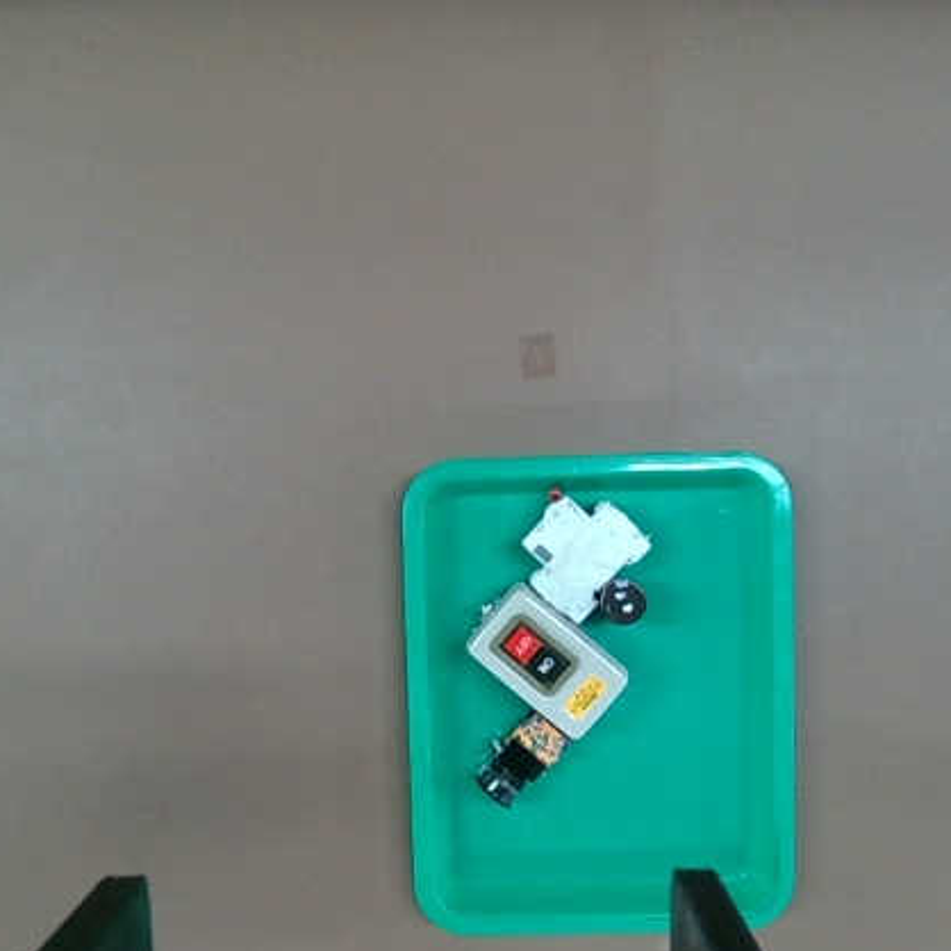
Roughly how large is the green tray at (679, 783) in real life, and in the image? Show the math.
Actual size: about 33.0 cm
Edge pixels: (595, 455), (605, 930)
Size in pixels = sqrt((605 - 595)^2 + (930 - 455)^2) = 475 px
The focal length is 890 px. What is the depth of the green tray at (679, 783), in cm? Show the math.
Depth = focal length * actual size / size in pixels = 890 * 33.0 / 475 = 61.8 cm
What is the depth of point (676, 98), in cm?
60.3
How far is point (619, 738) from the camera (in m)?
0.629
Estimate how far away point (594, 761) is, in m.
0.631
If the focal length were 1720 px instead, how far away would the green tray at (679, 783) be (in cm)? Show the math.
Depth = focal length * actual size / size in pixels = 1720 * 33.0 / 475 = 119.5 cm
